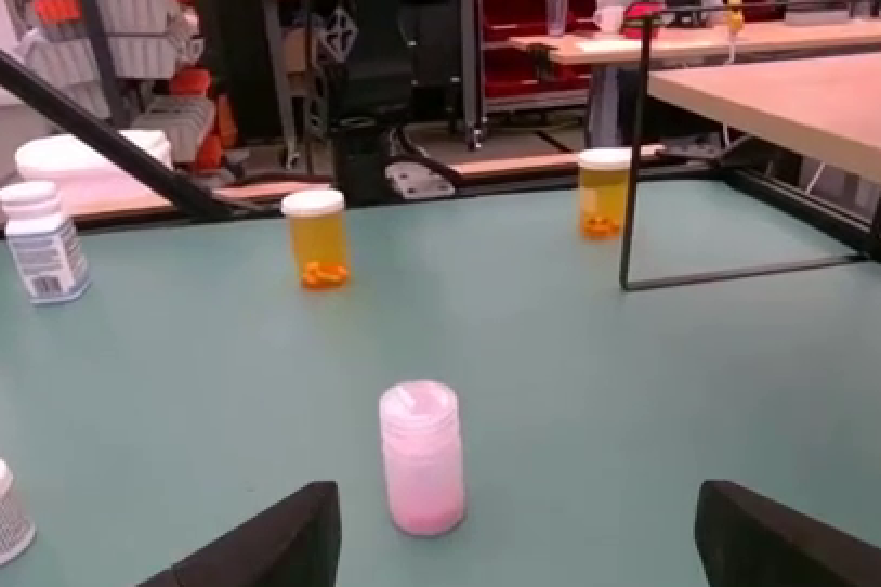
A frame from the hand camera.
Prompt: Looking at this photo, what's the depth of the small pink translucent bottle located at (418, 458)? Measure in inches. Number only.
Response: 11.1

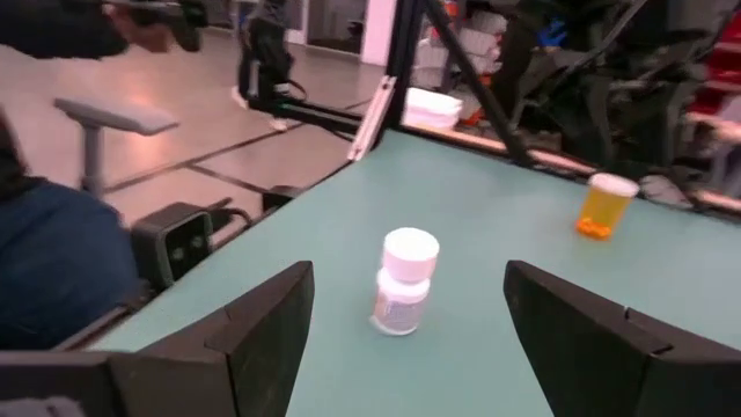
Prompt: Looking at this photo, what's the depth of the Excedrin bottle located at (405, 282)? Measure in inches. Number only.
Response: 9.3

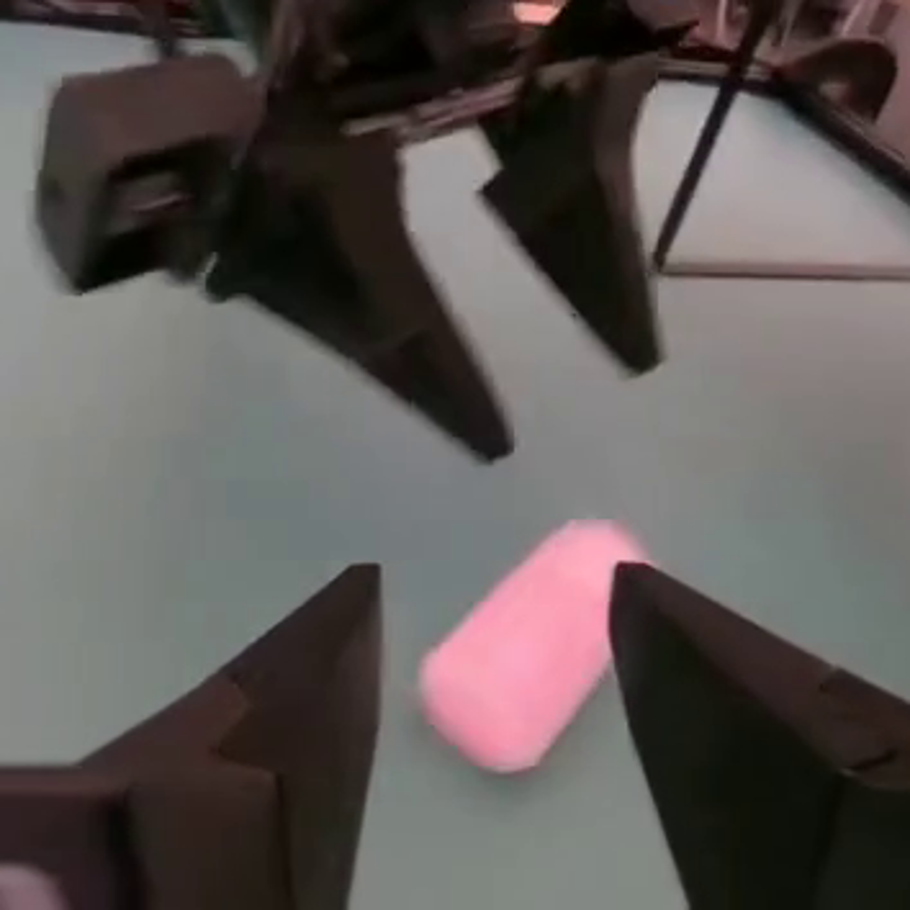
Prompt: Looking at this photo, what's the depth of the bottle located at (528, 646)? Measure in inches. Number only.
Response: 7.3

